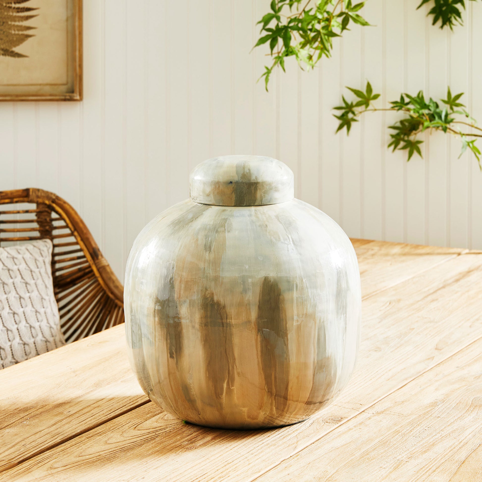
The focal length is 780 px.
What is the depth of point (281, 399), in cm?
96.4
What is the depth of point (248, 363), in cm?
93.7
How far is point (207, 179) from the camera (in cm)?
98.2
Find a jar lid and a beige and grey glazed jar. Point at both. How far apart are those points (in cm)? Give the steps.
Jar lid: at (241, 181), depth ≈ 97.0 cm
Beige and grey glazed jar: at (242, 300), depth ≈ 92.4 cm
Difference in the image plane ≈ 14.3 cm
Depth difference = 97.0 − 92.4 = 4.6 cm
Distance = √(difference in the image plane² + depth difference²) = √(14.3² + 4.6²) = 15.0 cm
